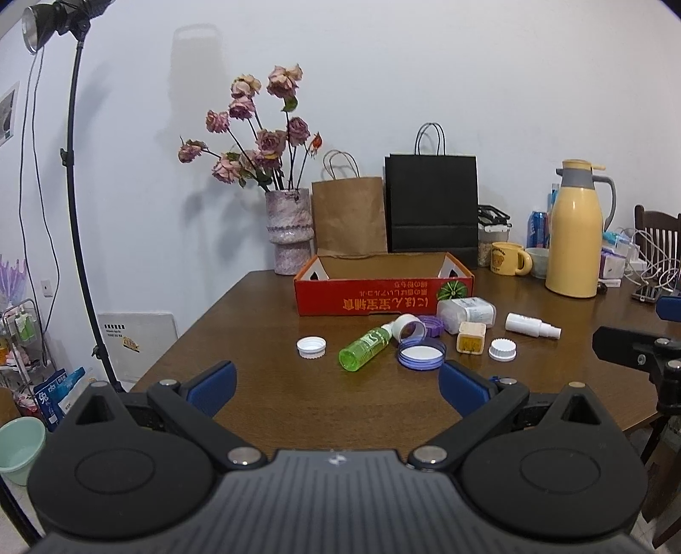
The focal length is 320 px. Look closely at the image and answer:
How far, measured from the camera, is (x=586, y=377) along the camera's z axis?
0.314 metres

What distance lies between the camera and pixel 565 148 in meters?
0.851

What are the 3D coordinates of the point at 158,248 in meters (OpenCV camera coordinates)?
(-0.644, -0.127, 1.002)

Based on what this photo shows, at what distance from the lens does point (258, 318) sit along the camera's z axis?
591mm

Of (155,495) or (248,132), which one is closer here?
(155,495)

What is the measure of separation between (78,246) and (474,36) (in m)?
1.391

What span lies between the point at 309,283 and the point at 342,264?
23.1 centimetres

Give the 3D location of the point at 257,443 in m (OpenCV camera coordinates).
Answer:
(-0.080, 0.158, 0.279)

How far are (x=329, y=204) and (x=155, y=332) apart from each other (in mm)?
823

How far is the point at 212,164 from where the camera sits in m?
0.918

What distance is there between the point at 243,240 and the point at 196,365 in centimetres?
62.6

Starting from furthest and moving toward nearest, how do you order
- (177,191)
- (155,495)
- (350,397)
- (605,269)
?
(177,191), (605,269), (350,397), (155,495)

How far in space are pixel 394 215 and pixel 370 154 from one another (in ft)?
0.724

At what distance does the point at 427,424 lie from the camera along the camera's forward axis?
0.293m

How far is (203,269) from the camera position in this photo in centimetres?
101.9

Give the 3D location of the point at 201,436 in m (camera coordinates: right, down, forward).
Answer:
(-0.032, 0.036, 0.063)

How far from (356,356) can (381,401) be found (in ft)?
0.237

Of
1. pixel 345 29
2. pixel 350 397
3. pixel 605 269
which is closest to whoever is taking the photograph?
pixel 350 397

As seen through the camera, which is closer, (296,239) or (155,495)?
(155,495)

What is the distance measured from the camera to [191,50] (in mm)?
793

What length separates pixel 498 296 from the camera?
633 millimetres

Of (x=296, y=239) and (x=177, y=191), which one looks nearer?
(x=296, y=239)

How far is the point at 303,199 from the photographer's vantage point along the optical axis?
0.849 meters
